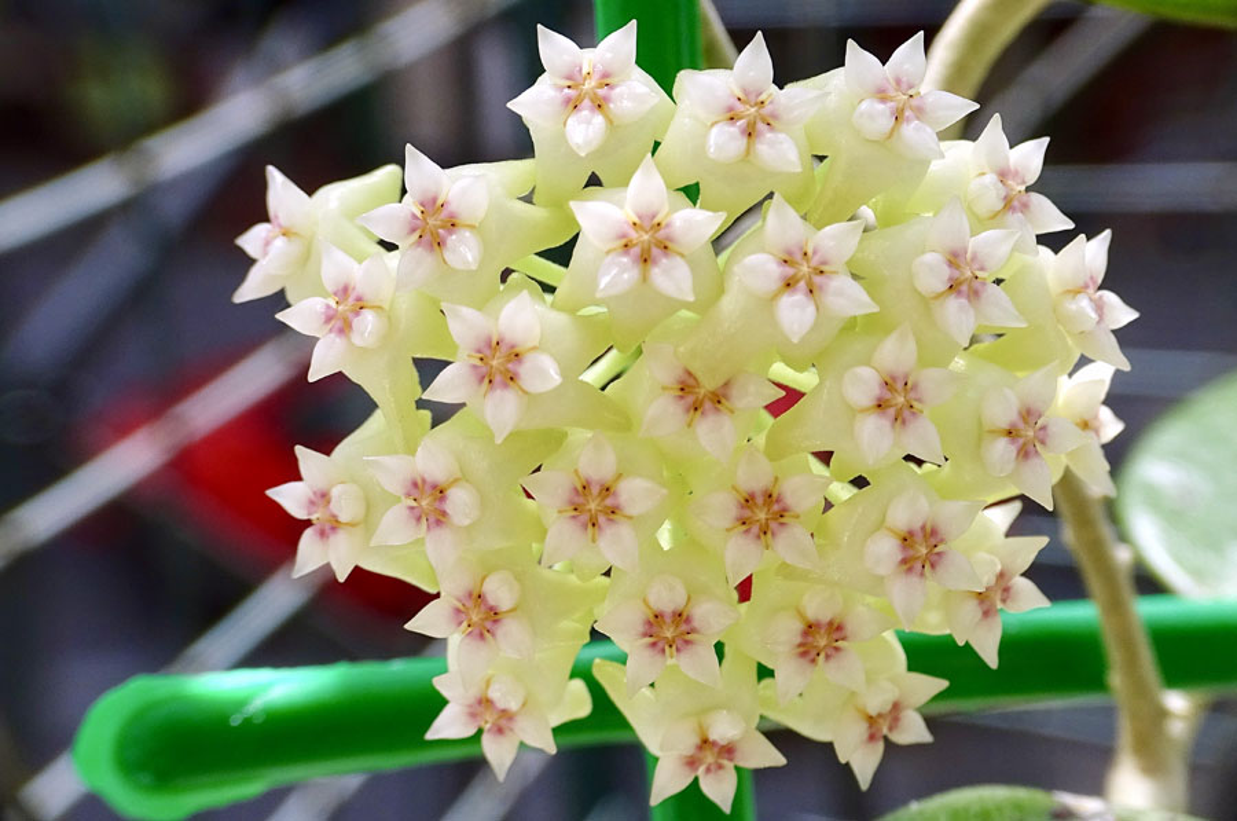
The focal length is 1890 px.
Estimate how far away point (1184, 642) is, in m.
0.176
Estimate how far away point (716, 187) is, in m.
0.132
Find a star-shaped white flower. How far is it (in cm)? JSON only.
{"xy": [645, 237], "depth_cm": 12.7}
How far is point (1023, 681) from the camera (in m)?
0.169
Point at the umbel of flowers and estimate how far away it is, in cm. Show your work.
Location: (682, 402)
Opposite edges: (297, 450), (1122, 367)
Span in the image = sqrt((1122 - 297)**2 + (450 - 367)**2) = 829 px
Actual span ~ 5.9 cm
Distance from the camera = focal length * actual span / span in the image = 1890 * 5.9 / 829 = 13.5 cm
